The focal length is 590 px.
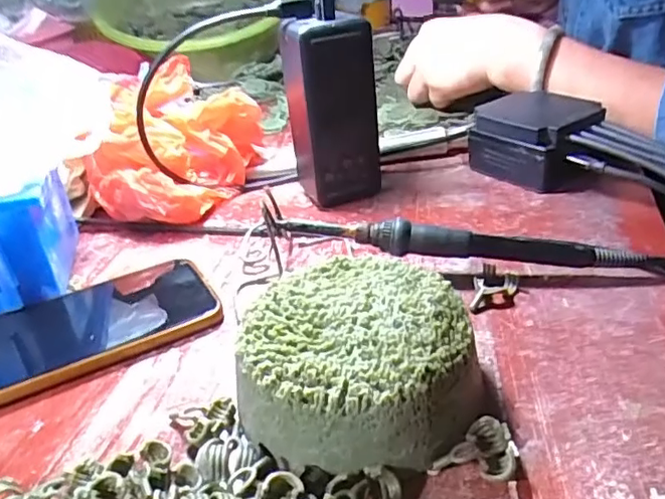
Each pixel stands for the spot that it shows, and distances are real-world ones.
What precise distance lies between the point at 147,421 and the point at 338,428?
105mm

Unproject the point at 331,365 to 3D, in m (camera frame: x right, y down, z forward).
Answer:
(0.000, 0.046, 0.236)

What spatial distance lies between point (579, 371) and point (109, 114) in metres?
0.343

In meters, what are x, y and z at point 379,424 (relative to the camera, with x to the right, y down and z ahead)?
(0.018, 0.066, 0.224)

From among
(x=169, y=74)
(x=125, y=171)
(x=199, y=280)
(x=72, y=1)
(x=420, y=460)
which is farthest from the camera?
(x=72, y=1)

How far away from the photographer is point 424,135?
51.0 cm

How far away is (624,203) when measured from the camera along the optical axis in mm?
410

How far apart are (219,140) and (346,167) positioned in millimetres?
108

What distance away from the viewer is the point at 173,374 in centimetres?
30.4

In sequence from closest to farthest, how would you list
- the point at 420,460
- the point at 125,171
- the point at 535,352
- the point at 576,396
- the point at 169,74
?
the point at 420,460
the point at 576,396
the point at 535,352
the point at 125,171
the point at 169,74

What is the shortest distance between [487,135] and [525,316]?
0.187m

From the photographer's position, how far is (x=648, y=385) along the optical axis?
265 mm

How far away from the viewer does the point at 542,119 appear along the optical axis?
43.5 cm

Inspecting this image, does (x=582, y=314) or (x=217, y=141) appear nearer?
(x=582, y=314)

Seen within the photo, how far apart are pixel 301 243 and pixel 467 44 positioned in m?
0.255

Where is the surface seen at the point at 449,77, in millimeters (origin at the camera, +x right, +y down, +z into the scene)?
(104, -153, 532)

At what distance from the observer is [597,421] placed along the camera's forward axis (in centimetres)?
25.1

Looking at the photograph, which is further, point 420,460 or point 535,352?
point 535,352

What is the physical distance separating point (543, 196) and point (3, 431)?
0.364m

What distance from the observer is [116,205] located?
44.0 centimetres

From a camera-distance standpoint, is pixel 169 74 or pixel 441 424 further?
pixel 169 74

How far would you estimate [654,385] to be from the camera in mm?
264

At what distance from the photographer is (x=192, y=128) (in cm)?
46.4
